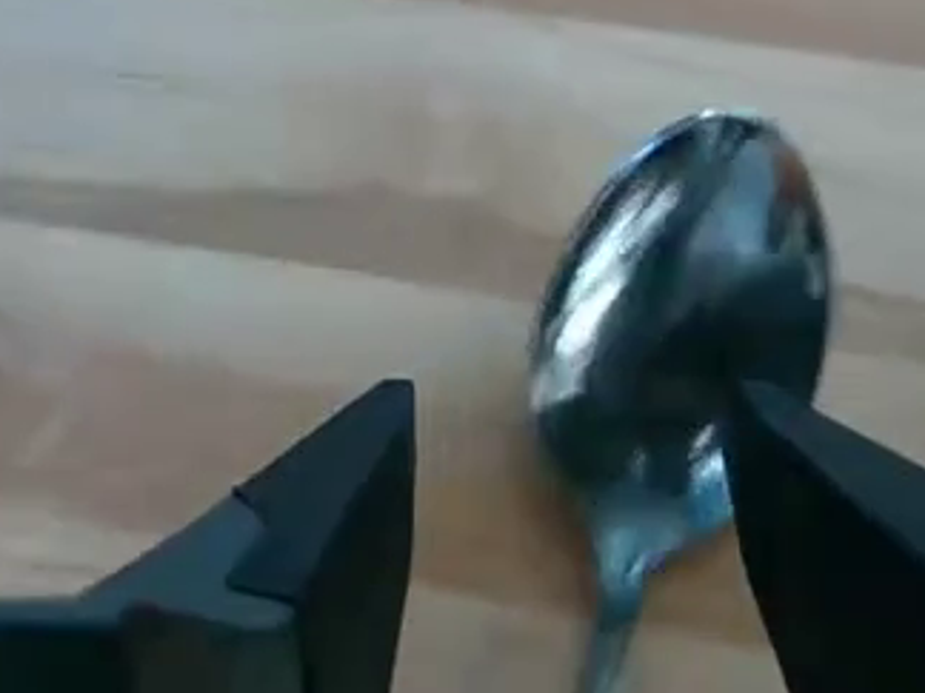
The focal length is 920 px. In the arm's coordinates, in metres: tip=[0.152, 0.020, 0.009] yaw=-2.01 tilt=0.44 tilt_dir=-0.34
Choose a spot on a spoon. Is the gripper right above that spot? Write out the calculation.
Spoon: pixel (692, 309)
Where the gripper would land: (593, 416)
Gap right in the image: about 0.012 m
Gap up in the image: about 0.014 m
Image right, in the arm's axes = (cos(yaw), sin(yaw)) = (cos(-2.01), sin(-2.01)) = (-0.425, -0.905)
Image up, in the arm's axes = (-sin(yaw), cos(yaw)) = (0.905, -0.425)
Move = gap right * image right + gap up * image up = 0.012 * (-0.425, -0.905) + 0.014 * (0.905, -0.425) = (0.008, -0.017) m
Goal = tip + move = (0.152, 0.020) + (0.008, -0.017) = (0.160, 0.003) m
Distance to move = sqrt(0.008^2 + (-0.017)^2) = 0.019 m
Lined up (within 0.02 m)? 0.019 < 0.02, so yes
